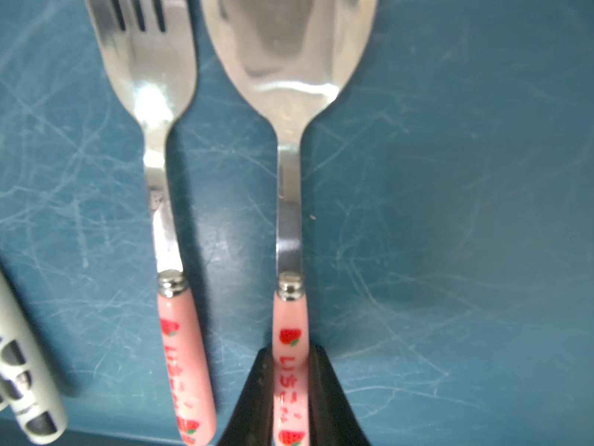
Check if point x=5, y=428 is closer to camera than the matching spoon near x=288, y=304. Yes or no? No.
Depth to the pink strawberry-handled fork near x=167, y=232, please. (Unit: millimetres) 77 millimetres.
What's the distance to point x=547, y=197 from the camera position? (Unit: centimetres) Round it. 8 centimetres.
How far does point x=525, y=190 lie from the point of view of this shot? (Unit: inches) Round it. 3 inches.
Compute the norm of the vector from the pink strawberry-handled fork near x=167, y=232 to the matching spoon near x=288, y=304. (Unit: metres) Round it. 0.04 metres.
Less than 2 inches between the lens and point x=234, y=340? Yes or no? No.
